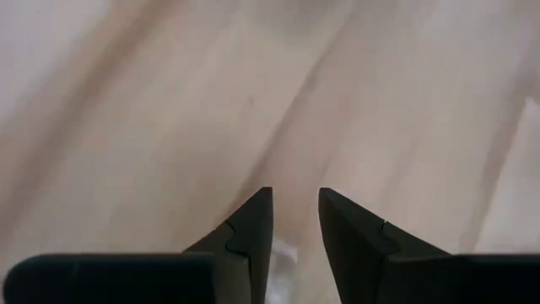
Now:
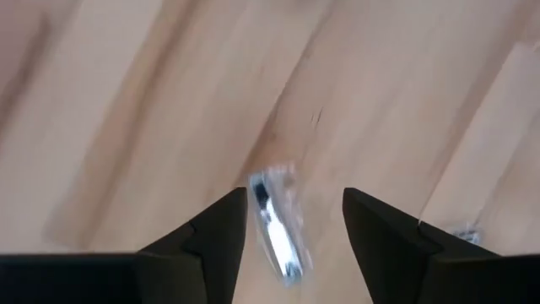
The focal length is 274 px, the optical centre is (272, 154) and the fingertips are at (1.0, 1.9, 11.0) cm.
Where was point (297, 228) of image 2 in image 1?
out of view
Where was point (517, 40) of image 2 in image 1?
[529, 96]
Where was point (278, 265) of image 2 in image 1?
out of view
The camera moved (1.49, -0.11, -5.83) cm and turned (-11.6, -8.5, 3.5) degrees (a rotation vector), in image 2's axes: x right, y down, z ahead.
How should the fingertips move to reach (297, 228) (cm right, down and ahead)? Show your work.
Same point in image 1: out of view, so can't triangulate
Depth ≈ 19.7 cm
Right of the camera = (x - centre x) × depth / focal length = (297 - 272) × 19.7 / 274 = 1.8 cm
Down from the camera = (y - centre y) × depth / focal length = (228 - 154) × 19.7 / 274 = 5.3 cm
Offset = (right, down, depth) - fingertips = (1.8, 5.3, 19.7) - (1.0, 1.9, 11.0) = (0.8, 3.4, 8.7) cm
Would closing now pinch that exact spot? no
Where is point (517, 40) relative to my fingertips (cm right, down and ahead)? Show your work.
Same point in image 1: (529, 96)
Lens distortion: small
Corrected for the turn = (529, 96) rotated by (11.6, 8.5, -3.5) degrees = (639, -5)
Disparity in x = 639 - 517 = 122 px
Pixels from centre = 639 - 272 = 367 px
Depth = (focal length × move right - pixels from centre × move ahead) / disparity = (274 × 1.49 - 367 × (-5.83)) / 122 = (408.26 - (-2139.61)) / 122 = 2547.87 / 122 = 20.9 cm
Right of the camera ≈ 19.0 cm
Down from the camera ≈ -8.8 cm
Offset = (right, down, depth) - fingertips = (19.0, -8.8, 20.9) - (1.0, 1.9, 11.0) = (18.0, -10.7, 9.9) cm
Would closing now pinch that exact spot? no
